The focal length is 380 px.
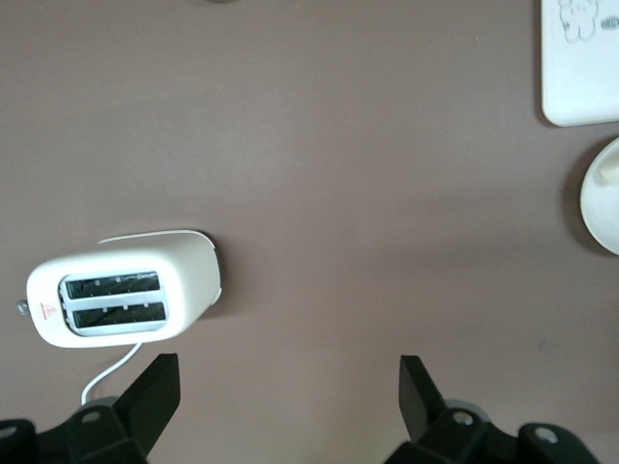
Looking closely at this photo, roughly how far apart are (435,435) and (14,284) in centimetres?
80.8

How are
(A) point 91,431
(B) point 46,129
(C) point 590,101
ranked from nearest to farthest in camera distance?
1. (A) point 91,431
2. (C) point 590,101
3. (B) point 46,129

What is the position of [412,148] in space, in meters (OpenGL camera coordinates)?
(0.159, 0.140, -0.597)

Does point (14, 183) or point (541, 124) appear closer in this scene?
point (541, 124)

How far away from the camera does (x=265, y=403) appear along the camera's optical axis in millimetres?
683

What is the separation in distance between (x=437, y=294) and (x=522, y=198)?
0.207 metres

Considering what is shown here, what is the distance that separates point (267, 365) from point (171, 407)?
1.810 feet

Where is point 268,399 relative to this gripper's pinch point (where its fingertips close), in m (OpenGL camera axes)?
(-0.070, -0.236, -0.517)

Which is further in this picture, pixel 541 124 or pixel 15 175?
pixel 15 175

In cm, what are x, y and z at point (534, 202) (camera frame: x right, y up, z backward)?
(35.9, 5.4, -60.2)

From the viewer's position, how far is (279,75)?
1.934ft

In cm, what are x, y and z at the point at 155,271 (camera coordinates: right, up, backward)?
(-20.5, -4.6, -48.8)

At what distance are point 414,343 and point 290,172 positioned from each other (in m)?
0.362

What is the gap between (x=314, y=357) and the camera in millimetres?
663

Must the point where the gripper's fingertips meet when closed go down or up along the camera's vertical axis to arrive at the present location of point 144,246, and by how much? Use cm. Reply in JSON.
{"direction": "up", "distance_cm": 4.8}

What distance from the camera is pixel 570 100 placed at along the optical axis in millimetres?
570

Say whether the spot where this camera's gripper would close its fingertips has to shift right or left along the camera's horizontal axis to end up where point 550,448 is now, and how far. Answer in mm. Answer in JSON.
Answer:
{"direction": "right", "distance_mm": 68}

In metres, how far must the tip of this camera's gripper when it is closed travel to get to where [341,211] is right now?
0.470

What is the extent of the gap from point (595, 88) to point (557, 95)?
0.055 metres

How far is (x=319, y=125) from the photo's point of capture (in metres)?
0.599

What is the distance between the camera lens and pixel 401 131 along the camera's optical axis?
0.594m

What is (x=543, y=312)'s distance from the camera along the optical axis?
2.066ft

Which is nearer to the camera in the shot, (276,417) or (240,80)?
(240,80)

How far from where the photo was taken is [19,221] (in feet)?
2.132

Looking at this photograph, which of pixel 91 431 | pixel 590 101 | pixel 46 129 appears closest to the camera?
pixel 91 431

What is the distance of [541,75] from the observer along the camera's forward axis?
570 mm

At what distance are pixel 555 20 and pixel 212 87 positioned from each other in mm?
531
